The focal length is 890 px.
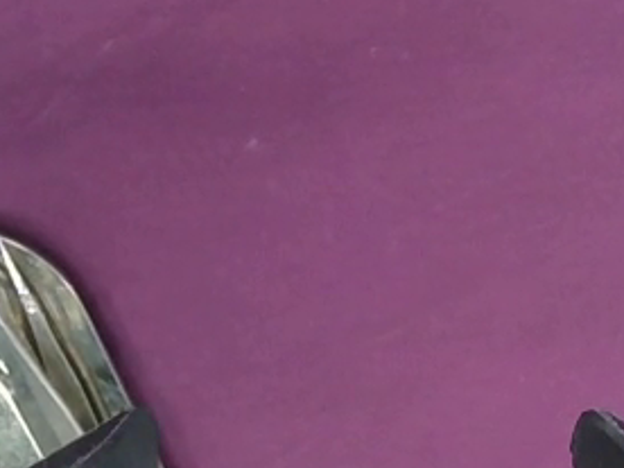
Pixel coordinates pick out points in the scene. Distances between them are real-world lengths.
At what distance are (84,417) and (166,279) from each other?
5.4 cm

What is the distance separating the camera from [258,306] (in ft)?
0.85

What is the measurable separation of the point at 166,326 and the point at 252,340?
0.03 meters

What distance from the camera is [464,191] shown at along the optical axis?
0.24 metres

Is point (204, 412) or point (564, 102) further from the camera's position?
point (204, 412)

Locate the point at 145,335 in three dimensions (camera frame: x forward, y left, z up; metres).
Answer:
(0.264, 0.049, -0.030)

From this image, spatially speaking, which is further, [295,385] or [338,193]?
[295,385]

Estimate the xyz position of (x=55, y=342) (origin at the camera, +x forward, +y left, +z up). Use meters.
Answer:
(0.263, 0.075, -0.032)

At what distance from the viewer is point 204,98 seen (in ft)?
0.77

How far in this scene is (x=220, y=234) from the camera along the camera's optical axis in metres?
0.25

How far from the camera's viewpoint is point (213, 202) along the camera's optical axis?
24.7cm

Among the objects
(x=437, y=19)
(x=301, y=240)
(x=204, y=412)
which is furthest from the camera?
(x=204, y=412)

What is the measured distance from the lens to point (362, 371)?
26.8 centimetres

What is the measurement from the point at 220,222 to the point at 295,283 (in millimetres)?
28

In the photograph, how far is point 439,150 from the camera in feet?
0.79

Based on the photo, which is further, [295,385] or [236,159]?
[295,385]

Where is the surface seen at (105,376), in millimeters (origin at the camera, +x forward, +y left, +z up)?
(267, 61, -43)

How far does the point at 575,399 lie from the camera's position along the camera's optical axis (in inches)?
10.73

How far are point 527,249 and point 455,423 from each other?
0.06 meters

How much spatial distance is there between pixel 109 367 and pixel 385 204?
0.10 metres

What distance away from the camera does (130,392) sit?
0.892 feet

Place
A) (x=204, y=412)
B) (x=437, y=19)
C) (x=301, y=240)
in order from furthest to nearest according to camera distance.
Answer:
(x=204, y=412)
(x=301, y=240)
(x=437, y=19)
